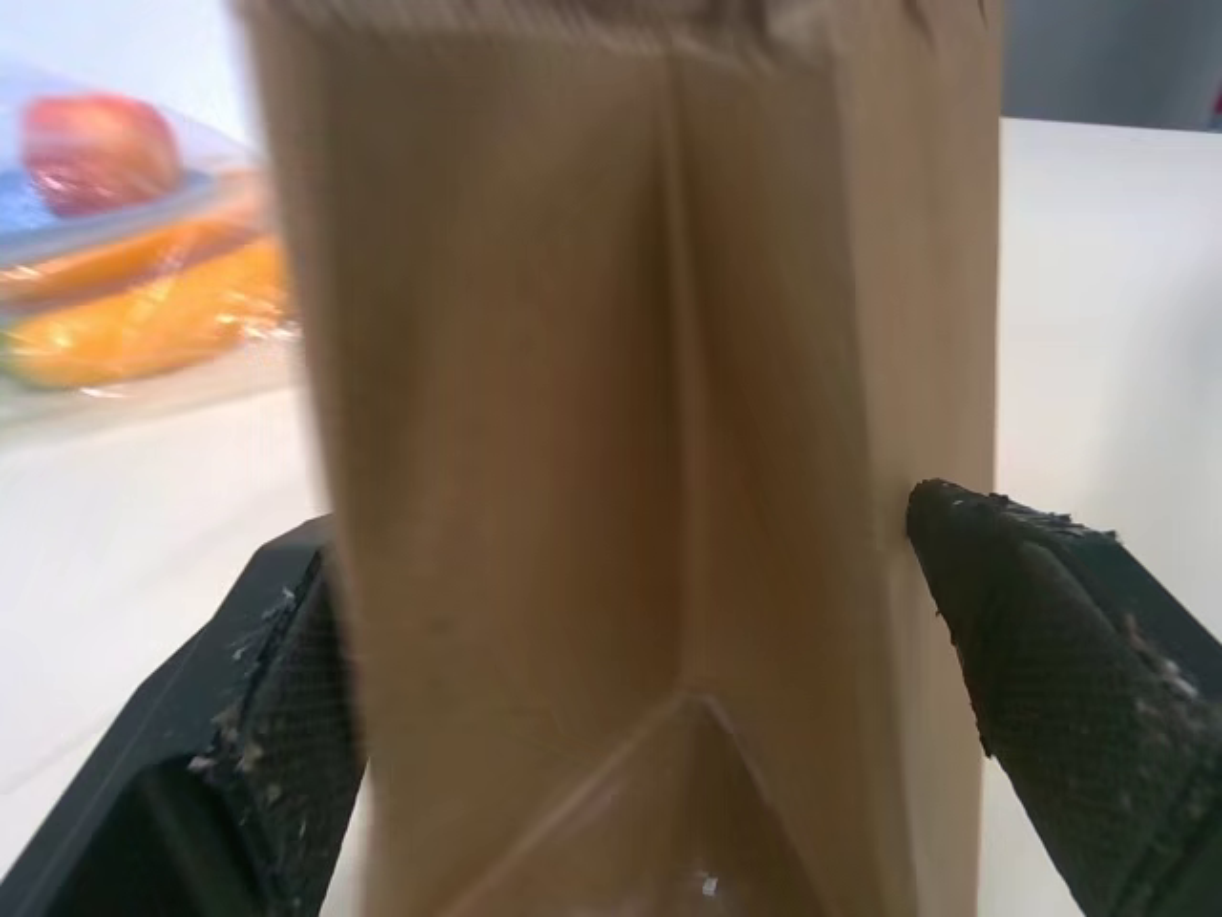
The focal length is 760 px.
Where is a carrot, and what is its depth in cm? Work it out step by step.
Pixel: (167, 323)
Edges: (136, 287), (164, 369)
Apparent size = sqrt((164 - 136)^2 + (369 - 287)^2) = 87 px
Actual size ≈ 3.8 cm
Distance from the camera = focal length * actual size / apparent size = 760 * 3.8 / 87 = 33.2 cm
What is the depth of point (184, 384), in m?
0.326
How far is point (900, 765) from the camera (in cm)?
9.8
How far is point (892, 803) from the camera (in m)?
0.100
